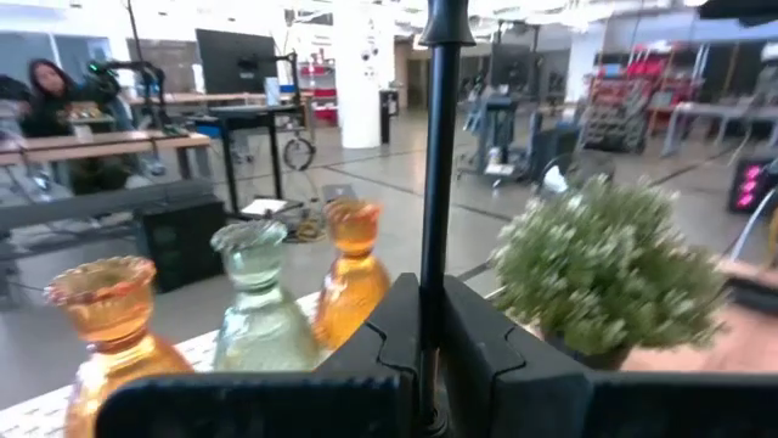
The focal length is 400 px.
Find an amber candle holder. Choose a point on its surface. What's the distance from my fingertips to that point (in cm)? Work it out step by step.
Where the fingertips would meet: at (428, 292), depth ≈ 11.0 cm
Amber candle holder: at (355, 287), depth ≈ 26.1 cm
Forward = object depth − fingertip depth = 26.1 − 11.0 = 15.1 cm
Right of the fingertips ≈ -3.5 cm
Down from the fingertips ≈ 2.4 cm
Total distance = √(forward² + right² + down²) = √(15.1² + (-3.5)² + 2.4²) = 15.7 cm
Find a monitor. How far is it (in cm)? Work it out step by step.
Position in the image: (236, 54)
Edge pixels: (237, 33), (237, 93)
Apparent span = 93 − 33 = 60 px
Physical span ≈ 40.9 cm
Depth = focal length × physical span / apparent span = 400 × 40.9 / 60 = 272.7 cm
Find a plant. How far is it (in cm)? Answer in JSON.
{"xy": [603, 278], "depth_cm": 31.1}
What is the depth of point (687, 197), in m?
3.807
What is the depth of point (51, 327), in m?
1.973
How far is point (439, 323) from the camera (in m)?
0.093
